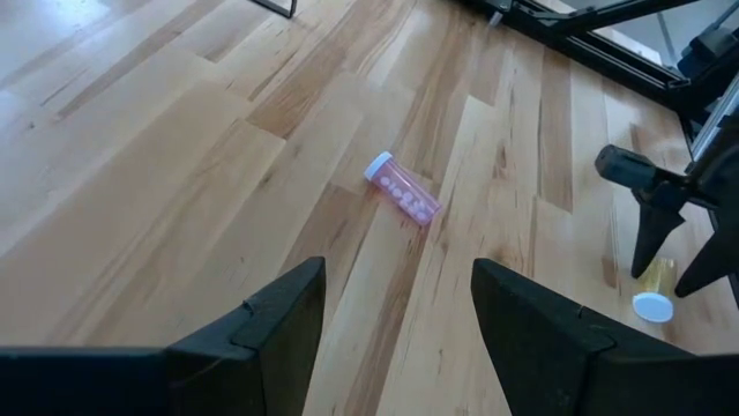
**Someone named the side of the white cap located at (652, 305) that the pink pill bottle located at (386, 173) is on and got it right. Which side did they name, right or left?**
Left.

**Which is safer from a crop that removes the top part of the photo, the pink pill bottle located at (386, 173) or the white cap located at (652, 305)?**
The white cap.

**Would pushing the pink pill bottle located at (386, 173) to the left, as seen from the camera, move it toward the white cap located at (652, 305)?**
No.

